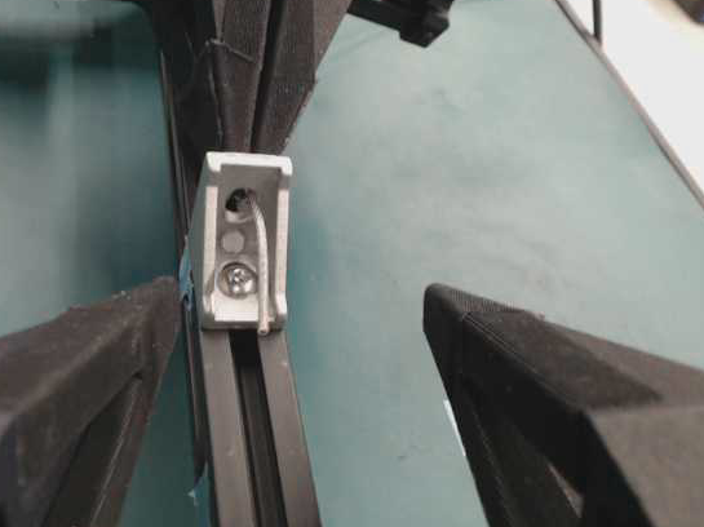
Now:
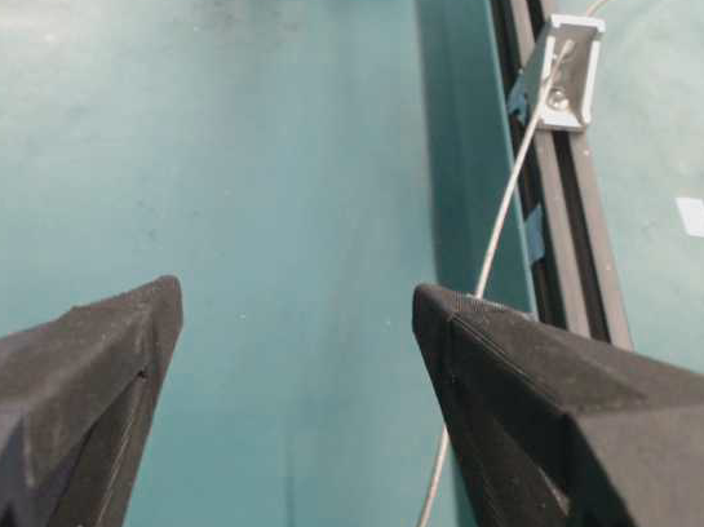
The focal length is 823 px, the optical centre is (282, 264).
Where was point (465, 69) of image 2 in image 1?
[138, 231]
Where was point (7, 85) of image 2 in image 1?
out of view
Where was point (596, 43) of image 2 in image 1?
[284, 193]
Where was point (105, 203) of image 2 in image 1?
out of view
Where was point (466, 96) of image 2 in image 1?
[136, 271]
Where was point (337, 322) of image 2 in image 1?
out of view
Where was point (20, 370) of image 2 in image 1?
on the gripper
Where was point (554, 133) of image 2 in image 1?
[233, 335]
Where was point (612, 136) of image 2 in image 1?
[347, 313]
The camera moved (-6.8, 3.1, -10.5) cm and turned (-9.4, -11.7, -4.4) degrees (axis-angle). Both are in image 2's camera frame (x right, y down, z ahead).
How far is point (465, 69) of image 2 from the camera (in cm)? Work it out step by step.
Same point in image 1: (138, 231)
Lens distortion: small
Without the rotation = (138, 231) rotated by (9.4, 11.7, 4.4) degrees = (315, 90)
Disparity in x = 315 - 465 = -150 px
Pixels from centre = 315 - 282 = 33 px
Depth = (focal length × move right - pixels from centre × move ahead) / disparity = (823 × (-6.8) - 33 × (-10.5)) / (-150) = (-5596.4 - (-346.5)) / (-150) = -5249.9 / (-150) = 35.0 cm
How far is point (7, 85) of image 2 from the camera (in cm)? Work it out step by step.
Same point in image 1: out of view, so can't triangulate
Depth by eye ≈ 31.4 cm
